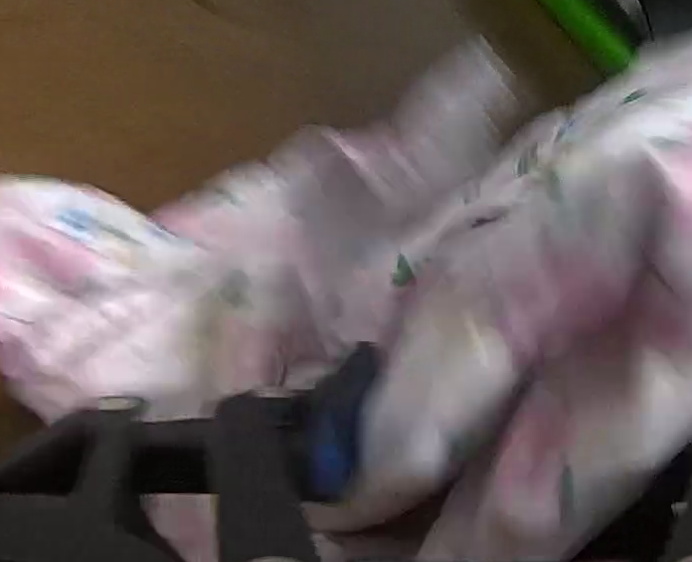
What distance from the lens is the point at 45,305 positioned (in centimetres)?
16.4

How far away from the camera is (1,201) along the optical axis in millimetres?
171

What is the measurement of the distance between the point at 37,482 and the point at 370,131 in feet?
0.70

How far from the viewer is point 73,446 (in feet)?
0.32

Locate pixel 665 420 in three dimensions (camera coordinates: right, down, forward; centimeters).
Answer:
(4.1, 1.9, 9.0)

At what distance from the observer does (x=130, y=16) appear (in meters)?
0.24

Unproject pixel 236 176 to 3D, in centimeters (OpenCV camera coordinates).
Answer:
(-3.5, -3.2, 23.0)

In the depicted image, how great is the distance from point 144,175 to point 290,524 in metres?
0.16

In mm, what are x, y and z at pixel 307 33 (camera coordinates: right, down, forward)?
(-18, -99, 292)

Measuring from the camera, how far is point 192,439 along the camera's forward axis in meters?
0.10

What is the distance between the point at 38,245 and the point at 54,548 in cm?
11.8

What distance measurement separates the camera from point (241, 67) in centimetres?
25.8

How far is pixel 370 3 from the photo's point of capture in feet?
1.09

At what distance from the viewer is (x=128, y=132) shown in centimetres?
21.6

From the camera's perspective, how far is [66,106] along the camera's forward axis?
0.679ft

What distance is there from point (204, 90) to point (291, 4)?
0.257 ft
